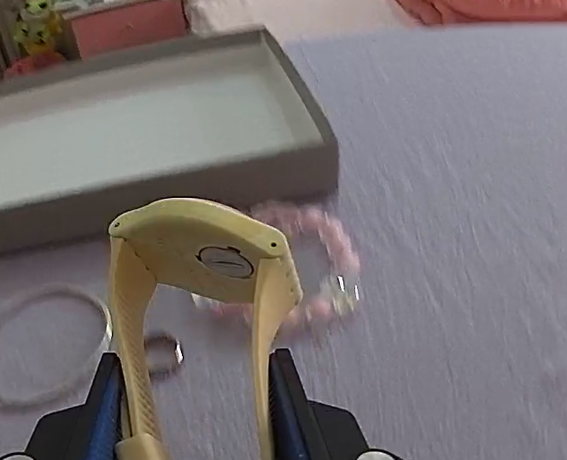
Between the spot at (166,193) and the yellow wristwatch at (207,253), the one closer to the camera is the yellow wristwatch at (207,253).
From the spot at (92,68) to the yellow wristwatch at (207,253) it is 0.354 meters.
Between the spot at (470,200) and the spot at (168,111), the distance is 0.229 meters.
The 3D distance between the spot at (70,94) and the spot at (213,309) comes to 0.284 meters.
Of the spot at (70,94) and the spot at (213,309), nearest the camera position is the spot at (213,309).
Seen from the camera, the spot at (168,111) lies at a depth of 0.387 meters.
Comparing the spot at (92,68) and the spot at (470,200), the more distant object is the spot at (92,68).
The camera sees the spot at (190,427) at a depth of 0.192 meters.
